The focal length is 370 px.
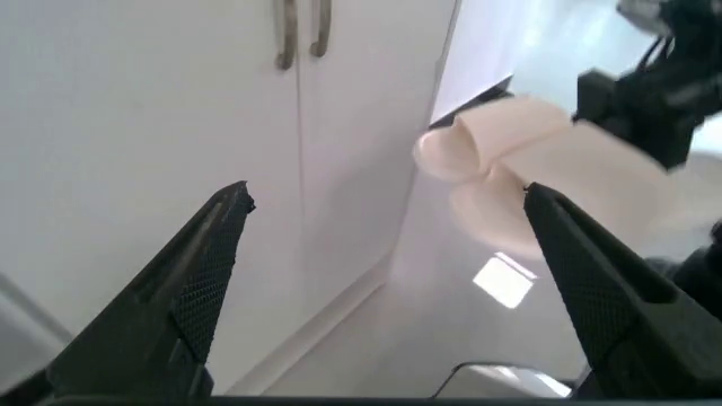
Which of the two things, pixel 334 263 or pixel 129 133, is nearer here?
pixel 129 133

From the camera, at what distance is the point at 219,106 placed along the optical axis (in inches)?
10.79

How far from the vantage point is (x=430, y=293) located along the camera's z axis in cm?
89.3

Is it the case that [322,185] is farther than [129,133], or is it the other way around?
[322,185]

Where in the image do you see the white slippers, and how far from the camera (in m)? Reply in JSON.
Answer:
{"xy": [509, 147], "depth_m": 0.221}

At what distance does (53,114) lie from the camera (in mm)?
195

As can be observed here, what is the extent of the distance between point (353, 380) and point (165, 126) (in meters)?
0.644

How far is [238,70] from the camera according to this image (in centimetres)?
27.2

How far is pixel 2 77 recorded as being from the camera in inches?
6.79

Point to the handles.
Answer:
[324,27]

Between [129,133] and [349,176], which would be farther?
[349,176]

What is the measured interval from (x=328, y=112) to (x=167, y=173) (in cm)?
16.3

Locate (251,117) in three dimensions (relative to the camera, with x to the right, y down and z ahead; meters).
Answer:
(-0.089, -0.075, 0.300)

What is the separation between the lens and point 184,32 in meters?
0.230

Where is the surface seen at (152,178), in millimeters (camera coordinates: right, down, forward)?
(-146, -22, 258)

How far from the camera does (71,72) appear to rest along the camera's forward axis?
19.3cm

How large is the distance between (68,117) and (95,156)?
0.090ft

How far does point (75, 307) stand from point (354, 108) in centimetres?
29.8

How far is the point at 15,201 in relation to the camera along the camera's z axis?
0.650 feet
